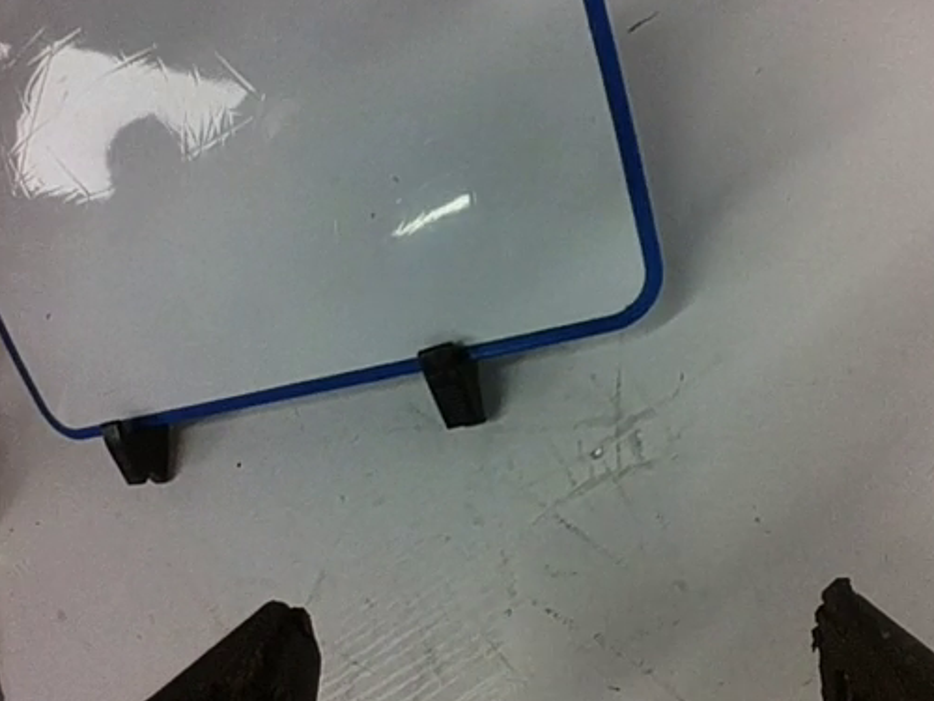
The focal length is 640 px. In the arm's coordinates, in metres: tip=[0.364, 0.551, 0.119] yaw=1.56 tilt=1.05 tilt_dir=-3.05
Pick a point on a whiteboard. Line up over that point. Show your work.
Whiteboard: pixel (305, 139)
Where the gripper would land: (628, 665)
Gap right in the picture ≈ -0.089 m
Gap up in the picture ≈ 0.149 m
Picture right, in the arm's axes = (cos(yaw), sin(yaw)) = (cos(1.56), sin(1.56)) = (0.011, 1.000)
Picture up, in the arm's axes = (-sin(yaw), cos(yaw)) = (-1.000, 0.011)
Move = gap right × picture right + gap up × picture up = -0.089 × (0.011, 1.000) + 0.149 × (-1.000, 0.011) = (-0.150, -0.087) m
New position = tip + move = (0.364, 0.551) + (-0.150, -0.087) = (0.214, 0.464) m
Distance to move = √((-0.150)² + (-0.087)²) = 0.173 m
Lined up to begin with (within 0.02 m)? 0.173 ≥ 0.02, so no
